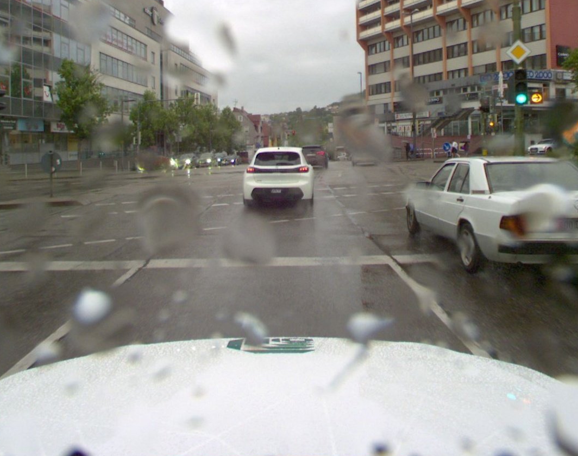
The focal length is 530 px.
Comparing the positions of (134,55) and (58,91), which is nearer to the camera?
(58,91)

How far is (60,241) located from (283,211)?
5009 mm

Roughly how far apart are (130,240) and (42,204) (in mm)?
5915

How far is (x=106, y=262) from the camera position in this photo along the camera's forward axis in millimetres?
6915

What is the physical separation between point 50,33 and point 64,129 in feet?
28.7

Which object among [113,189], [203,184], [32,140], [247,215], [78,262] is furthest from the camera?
[32,140]

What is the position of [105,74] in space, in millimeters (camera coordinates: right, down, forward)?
(-20700, -16935, 56202)

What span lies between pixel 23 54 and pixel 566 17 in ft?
202

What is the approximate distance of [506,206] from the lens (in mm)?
5477

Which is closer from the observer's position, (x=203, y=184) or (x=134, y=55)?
(x=203, y=184)

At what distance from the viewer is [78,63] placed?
49407 millimetres

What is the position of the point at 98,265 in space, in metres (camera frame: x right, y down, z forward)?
(-2.51, 0.46, 6.95)

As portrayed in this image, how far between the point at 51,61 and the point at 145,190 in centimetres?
3345

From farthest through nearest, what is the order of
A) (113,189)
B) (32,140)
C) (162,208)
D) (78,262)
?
(32,140)
(113,189)
(162,208)
(78,262)

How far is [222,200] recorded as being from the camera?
14264 mm

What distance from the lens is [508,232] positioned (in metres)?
5.49

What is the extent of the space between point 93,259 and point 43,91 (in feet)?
140

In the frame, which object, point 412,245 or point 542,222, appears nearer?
point 542,222

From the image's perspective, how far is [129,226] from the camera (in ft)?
32.6

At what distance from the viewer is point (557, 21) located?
206 feet

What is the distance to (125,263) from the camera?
6844mm

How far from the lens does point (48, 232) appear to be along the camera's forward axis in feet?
30.6

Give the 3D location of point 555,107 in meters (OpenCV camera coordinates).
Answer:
(31.06, -14.19, 61.83)
